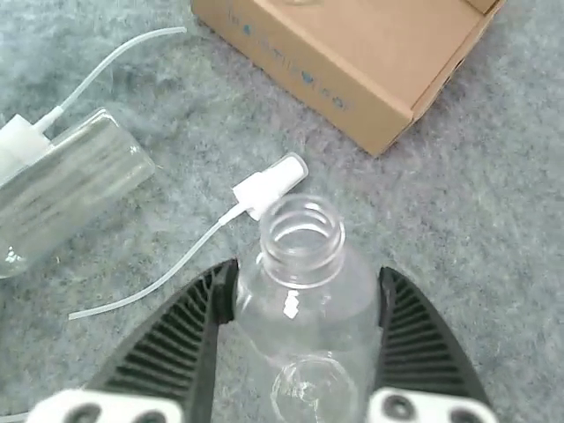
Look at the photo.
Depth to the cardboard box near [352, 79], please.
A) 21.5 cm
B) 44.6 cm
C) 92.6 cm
A
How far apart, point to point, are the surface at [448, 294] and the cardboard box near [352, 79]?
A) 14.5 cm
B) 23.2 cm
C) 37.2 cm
A
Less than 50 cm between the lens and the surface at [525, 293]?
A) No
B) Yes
B
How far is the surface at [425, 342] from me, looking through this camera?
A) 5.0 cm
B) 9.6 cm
B
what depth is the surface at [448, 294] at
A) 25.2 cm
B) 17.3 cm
A
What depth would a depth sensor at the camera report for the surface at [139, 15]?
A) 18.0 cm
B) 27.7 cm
B
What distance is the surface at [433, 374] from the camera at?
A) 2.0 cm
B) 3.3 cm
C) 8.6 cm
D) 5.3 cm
C
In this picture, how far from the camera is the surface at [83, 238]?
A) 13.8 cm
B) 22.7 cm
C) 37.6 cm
B
